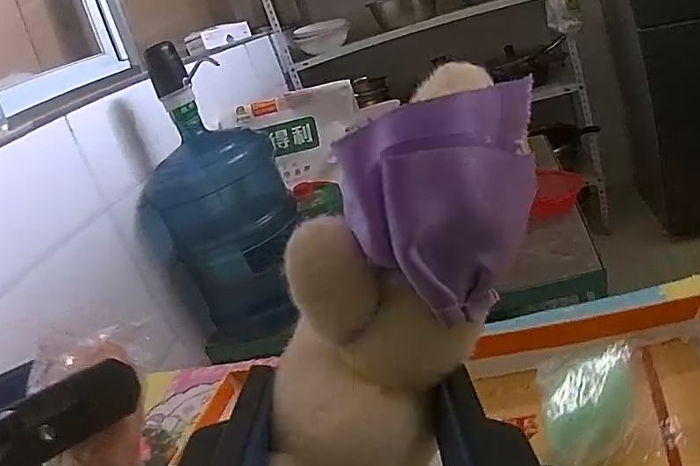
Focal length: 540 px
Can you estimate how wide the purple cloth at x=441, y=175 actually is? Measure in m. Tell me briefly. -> 0.035 m wide.
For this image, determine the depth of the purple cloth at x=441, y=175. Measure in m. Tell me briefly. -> I'd say 0.091 m.
